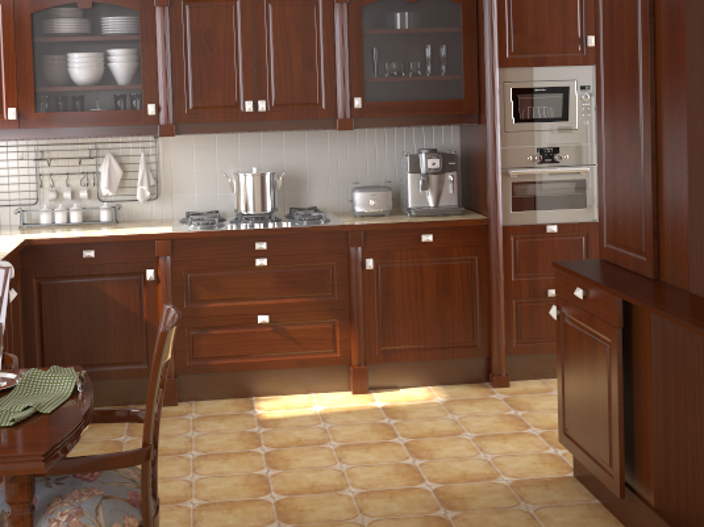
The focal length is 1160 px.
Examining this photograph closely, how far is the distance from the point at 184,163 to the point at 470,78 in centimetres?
153

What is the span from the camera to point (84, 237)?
5.33 meters

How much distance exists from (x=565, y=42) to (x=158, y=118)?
1.98 metres

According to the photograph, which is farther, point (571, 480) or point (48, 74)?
point (48, 74)

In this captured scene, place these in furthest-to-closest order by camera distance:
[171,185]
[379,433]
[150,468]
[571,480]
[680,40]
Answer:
[171,185] → [379,433] → [571,480] → [680,40] → [150,468]

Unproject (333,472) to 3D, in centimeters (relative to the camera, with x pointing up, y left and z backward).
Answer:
(-78, 7, -449)

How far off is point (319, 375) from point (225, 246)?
769 mm

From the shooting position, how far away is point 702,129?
3.50m

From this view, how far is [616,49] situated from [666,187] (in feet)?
1.88

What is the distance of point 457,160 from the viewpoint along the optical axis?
5782 mm

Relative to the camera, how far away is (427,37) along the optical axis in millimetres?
5572

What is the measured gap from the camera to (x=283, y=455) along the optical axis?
15.5ft

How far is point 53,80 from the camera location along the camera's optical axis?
536 cm

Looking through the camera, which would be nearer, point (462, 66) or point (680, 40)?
point (680, 40)

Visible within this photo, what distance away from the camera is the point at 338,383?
18.5 ft

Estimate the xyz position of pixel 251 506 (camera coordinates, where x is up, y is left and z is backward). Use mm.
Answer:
(-843, 350, -4159)

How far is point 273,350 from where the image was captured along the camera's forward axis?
219 inches

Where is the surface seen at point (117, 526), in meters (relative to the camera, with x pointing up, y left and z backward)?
(-0.56, 0.50, -2.55)

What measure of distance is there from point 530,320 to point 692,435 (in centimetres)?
211

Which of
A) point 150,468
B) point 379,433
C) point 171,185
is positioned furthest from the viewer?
point 171,185

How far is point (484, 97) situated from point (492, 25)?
14.0 inches

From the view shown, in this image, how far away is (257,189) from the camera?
563cm

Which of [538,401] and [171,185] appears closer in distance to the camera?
[538,401]
